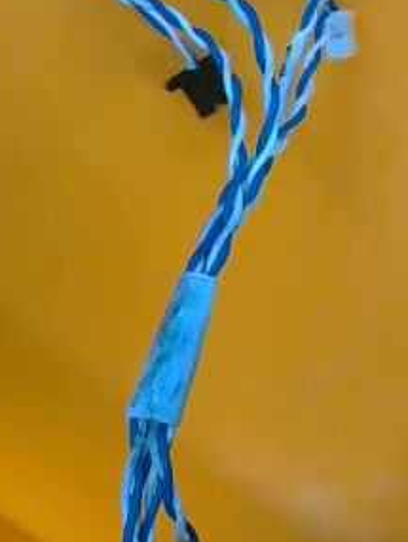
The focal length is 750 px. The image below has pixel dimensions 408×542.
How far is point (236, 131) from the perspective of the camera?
0.152 metres

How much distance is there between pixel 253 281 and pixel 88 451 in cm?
6.0

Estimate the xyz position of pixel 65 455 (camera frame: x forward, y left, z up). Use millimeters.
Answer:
(183, 34, -45)

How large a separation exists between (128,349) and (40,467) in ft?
0.131

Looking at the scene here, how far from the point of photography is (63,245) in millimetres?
165

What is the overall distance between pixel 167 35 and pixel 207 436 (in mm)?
92

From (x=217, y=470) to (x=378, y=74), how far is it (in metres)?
0.098

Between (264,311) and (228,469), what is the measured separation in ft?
0.136

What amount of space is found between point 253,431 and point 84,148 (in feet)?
0.250

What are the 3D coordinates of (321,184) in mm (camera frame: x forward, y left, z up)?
(158, -24, 18)

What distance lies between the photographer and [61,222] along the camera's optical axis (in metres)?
0.164

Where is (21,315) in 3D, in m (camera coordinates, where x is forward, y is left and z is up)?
(0.171, 0.042, -0.010)

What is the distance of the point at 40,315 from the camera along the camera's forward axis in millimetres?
171

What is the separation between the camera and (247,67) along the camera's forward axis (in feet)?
0.496

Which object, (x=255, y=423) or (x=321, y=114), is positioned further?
(x=255, y=423)

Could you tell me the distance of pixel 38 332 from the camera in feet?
0.566

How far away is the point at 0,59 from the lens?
15.2 centimetres

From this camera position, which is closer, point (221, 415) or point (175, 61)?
point (175, 61)

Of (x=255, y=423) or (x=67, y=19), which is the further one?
(x=255, y=423)

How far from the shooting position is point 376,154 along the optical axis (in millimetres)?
156

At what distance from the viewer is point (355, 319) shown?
0.551ft
